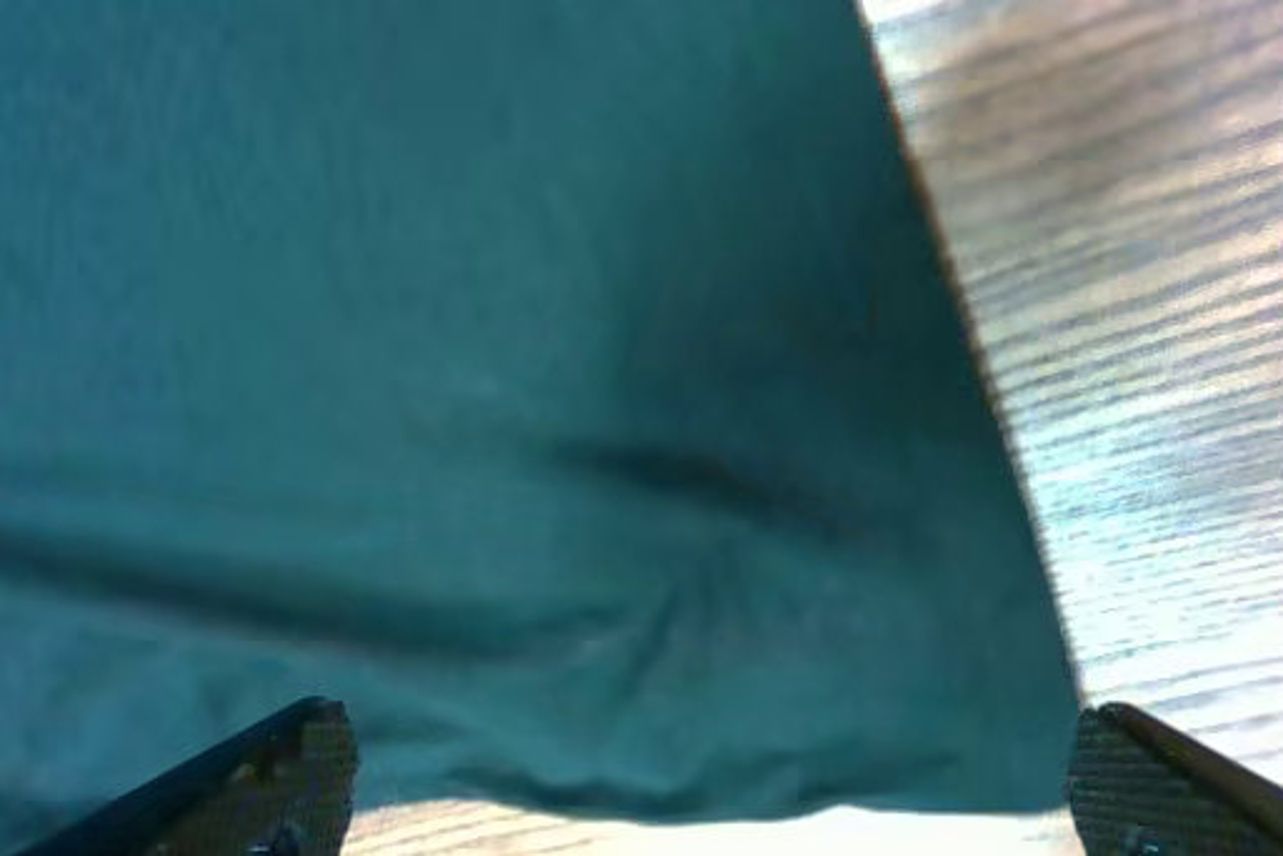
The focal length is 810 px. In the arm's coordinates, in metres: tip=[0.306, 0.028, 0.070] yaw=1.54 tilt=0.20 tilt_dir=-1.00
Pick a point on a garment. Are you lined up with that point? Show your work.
Garment: pixel (453, 416)
Going straight down, the gripper lands at: (778, 421)
Gap right in the picture ≈ -0.070 m
Gap up in the picture ≈ -0.007 m
Picture right, in the arm's axes = (cos(yaw), sin(yaw)) = (cos(1.54), sin(1.54)) = (0.031, 1.000)
Picture up, in the arm's axes = (-sin(yaw), cos(yaw)) = (-1.000, 0.031)
Move = gap right × picture right + gap up × picture up = -0.070 × (0.031, 1.000) + (-0.007) × (-1.000, 0.031) = (0.005, -0.070) m
Target = tip + move = (0.306, 0.028) + (0.005, -0.070) = (0.311, -0.042) m
Distance to move = √(0.005² + (-0.070)²) = 0.070 m
Lined up (within 0.02 m)? 0.070 ≥ 0.02, so no
